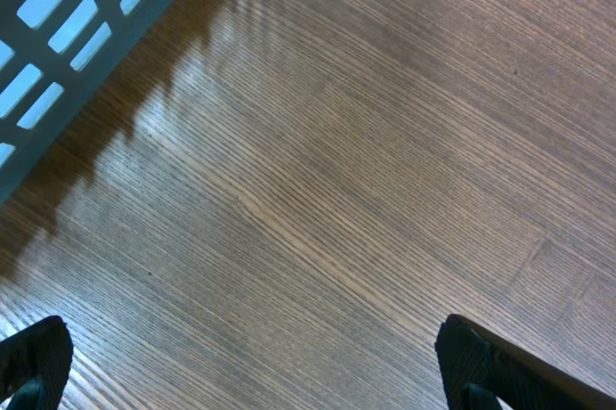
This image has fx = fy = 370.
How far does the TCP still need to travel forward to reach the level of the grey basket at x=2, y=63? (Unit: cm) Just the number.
8

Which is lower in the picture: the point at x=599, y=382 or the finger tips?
the point at x=599, y=382

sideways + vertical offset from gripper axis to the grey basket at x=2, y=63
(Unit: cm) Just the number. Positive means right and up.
(-10, 6)

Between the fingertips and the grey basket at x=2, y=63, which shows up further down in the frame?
the fingertips

